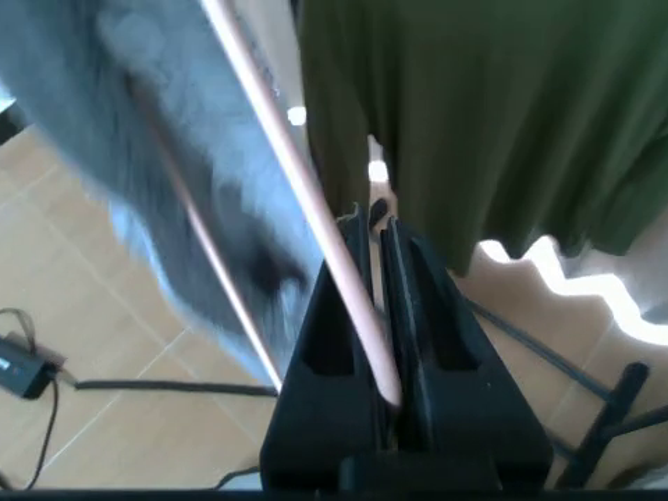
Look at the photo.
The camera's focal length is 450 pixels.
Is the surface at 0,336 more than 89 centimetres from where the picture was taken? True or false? True
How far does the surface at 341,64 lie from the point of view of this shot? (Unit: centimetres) 40.8
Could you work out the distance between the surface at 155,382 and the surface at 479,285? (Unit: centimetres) 81.5
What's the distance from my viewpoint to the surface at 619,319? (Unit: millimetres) 995
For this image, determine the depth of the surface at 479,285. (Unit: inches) 42.5
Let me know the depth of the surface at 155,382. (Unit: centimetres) 111.1
